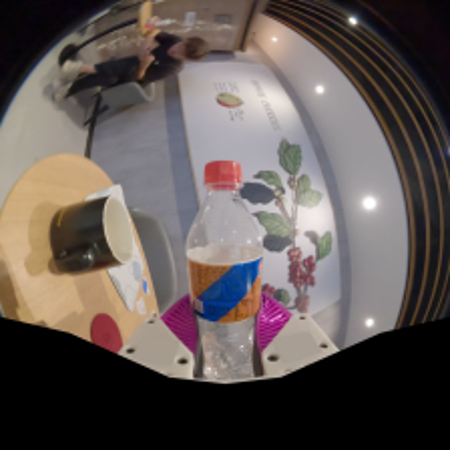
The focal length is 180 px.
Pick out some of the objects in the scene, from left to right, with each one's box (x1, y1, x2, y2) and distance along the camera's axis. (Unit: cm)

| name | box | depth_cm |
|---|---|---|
| white paper napkin | [84, 185, 147, 315] | 37.9 |
| gray chair | [84, 82, 155, 127] | 94.8 |
| red round coaster | [90, 313, 123, 354] | 20.1 |
| gray chair | [129, 207, 177, 313] | 107.4 |

